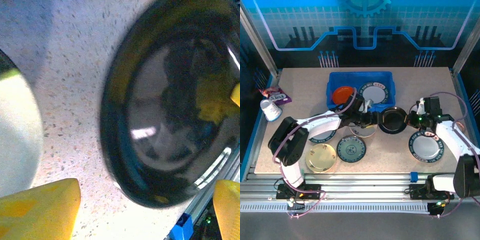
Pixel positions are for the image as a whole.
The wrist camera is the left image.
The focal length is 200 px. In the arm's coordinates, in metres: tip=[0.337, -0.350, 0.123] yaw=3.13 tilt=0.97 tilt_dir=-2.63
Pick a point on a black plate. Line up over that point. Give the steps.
Black plate: at (179, 96)
Going straight down, the gripper lands at: (112, 178)
Gap right in the picture ≈ 0.065 m
Gap up in the picture ≈ 0.047 m
Picture right, in the arm's axes = (cos(yaw), sin(yaw)) = (cos(3.13), sin(3.13)) = (-1.000, 0.012)
Picture up, in the arm's axes = (-sin(yaw), cos(yaw)) = (-0.012, -1.000)
Move = gap right * picture right + gap up * picture up = 0.065 * (-1.000, 0.012) + 0.047 * (-0.012, -1.000) = (-0.066, -0.046) m
New position = tip + move = (0.337, -0.350) + (-0.066, -0.046) = (0.271, -0.396) m
Length of the move = sqrt((-0.066)^2 + (-0.046)^2) = 0.080 m
Lined up to begin with (within 0.02 m)? 0.080 >= 0.02, so no
